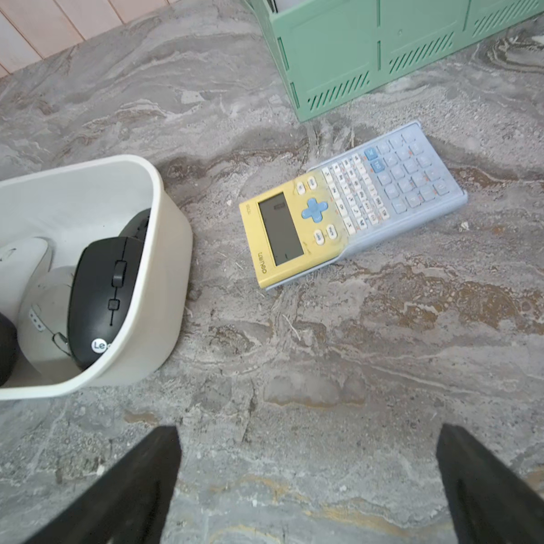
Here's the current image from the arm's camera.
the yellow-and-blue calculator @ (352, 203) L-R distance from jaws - right by 1.2 in
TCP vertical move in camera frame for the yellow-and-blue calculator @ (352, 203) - up
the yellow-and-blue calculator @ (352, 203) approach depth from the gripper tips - 6.7 in
